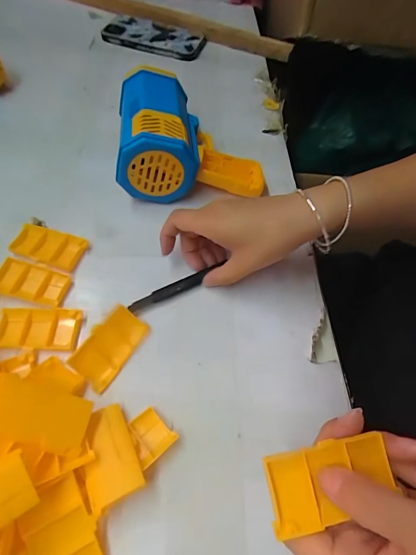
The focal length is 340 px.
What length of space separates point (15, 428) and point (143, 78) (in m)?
0.365

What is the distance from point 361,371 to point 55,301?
1.042 ft

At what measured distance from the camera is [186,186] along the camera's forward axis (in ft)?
1.192

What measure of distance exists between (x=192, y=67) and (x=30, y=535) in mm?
615

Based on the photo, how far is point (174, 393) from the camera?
0.280m

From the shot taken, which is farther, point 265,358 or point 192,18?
point 192,18

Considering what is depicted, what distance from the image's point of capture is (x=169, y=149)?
1.062 feet

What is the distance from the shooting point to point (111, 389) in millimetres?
274

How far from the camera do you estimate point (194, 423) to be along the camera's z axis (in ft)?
0.872

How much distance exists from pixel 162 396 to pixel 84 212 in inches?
8.51

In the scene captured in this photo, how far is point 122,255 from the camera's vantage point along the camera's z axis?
0.347m

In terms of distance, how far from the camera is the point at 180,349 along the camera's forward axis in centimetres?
30.0

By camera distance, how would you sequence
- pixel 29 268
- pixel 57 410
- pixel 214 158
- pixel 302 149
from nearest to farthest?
pixel 57 410
pixel 29 268
pixel 214 158
pixel 302 149

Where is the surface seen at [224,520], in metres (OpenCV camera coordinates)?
(0.011, 0.163, 0.231)

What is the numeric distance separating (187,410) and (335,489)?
131mm

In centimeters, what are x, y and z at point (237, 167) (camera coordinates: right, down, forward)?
(3.3, -12.5, 39.1)

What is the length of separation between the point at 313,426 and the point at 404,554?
4.75 inches

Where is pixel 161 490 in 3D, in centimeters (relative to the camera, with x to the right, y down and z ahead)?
(-3.2, 14.8, 23.9)

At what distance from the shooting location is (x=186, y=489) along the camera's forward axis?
0.239 metres

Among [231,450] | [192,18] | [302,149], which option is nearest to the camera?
[231,450]

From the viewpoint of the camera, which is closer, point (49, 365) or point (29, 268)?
point (49, 365)

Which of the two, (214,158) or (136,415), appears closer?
(136,415)

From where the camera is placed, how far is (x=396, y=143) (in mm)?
876
